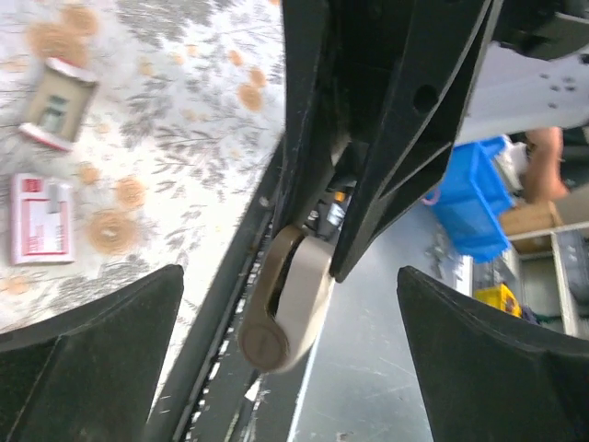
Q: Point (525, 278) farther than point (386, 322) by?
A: 357.8 centimetres
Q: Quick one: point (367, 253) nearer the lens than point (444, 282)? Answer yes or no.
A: yes
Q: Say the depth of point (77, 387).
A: 8.0 centimetres
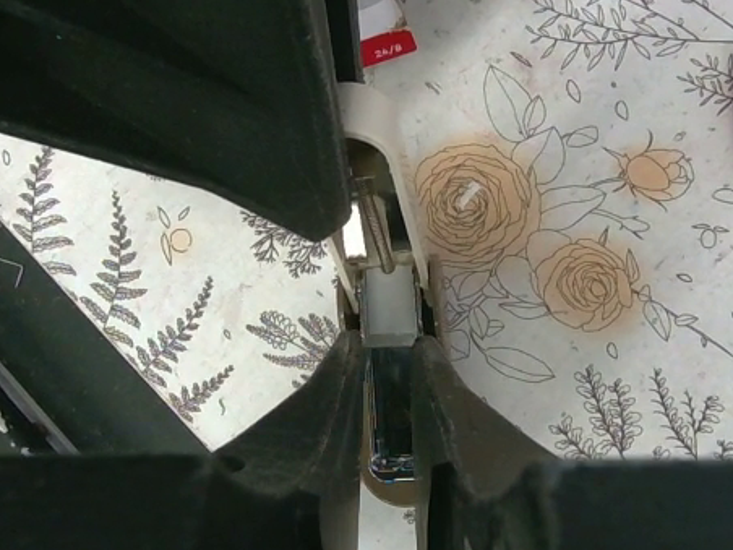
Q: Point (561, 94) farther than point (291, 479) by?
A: 12.2 centimetres
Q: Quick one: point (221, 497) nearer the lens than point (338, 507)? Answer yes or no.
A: yes
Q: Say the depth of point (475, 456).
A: 7.8 centimetres
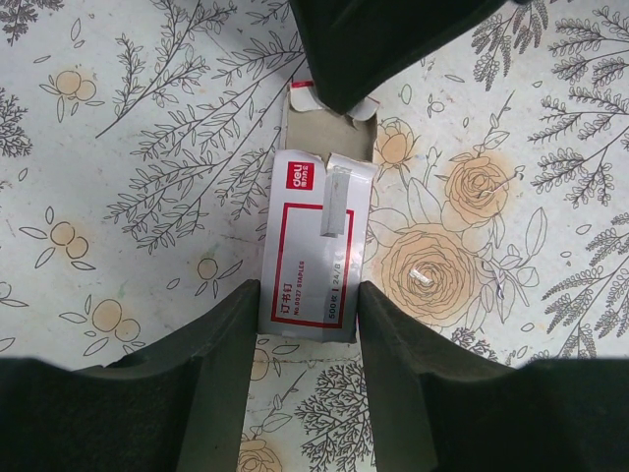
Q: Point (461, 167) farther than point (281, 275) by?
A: 2.2 centimetres
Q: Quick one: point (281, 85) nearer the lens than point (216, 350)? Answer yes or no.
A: no
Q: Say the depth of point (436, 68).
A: 15.9 centimetres
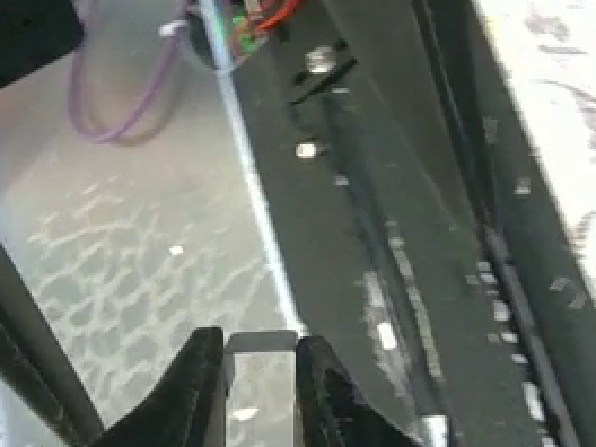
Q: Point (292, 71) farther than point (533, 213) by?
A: 10.2 centimetres
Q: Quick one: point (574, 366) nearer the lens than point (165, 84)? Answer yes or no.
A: yes
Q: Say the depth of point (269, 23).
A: 51.2 centimetres
